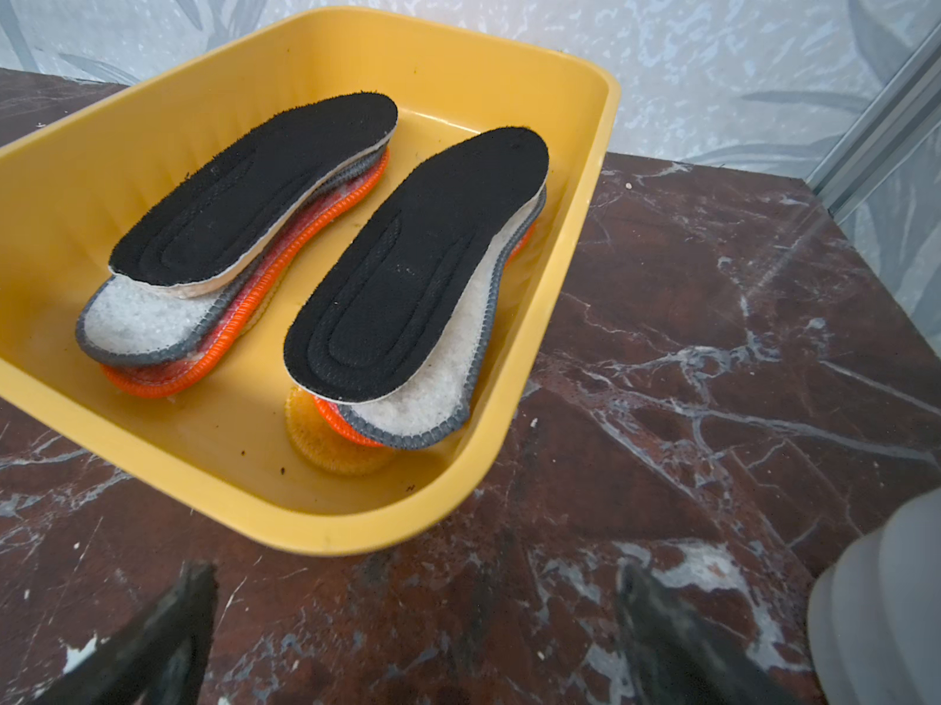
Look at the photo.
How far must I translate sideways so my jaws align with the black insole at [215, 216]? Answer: 4.2 inches to the left
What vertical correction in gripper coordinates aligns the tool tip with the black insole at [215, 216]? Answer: 2.2 inches up
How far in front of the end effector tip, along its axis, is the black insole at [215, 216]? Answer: 6.2 inches
